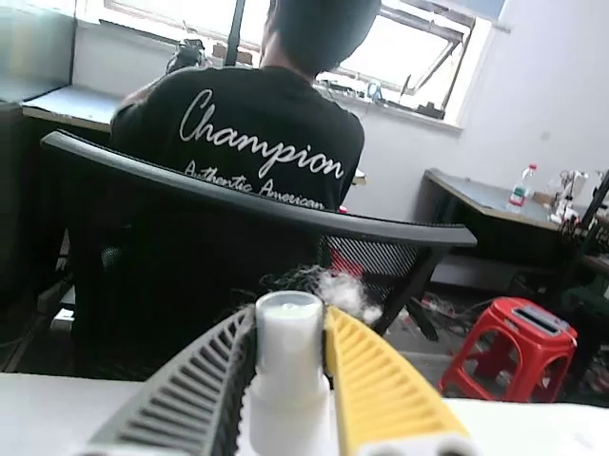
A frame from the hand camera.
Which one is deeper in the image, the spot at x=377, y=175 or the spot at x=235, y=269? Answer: The spot at x=377, y=175.
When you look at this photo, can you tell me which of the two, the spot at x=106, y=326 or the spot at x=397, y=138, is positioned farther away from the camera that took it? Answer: The spot at x=397, y=138.
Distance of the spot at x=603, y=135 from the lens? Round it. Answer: Roughly 2.2 m.
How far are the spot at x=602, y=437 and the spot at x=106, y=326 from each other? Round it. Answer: Roughly 0.6 m.
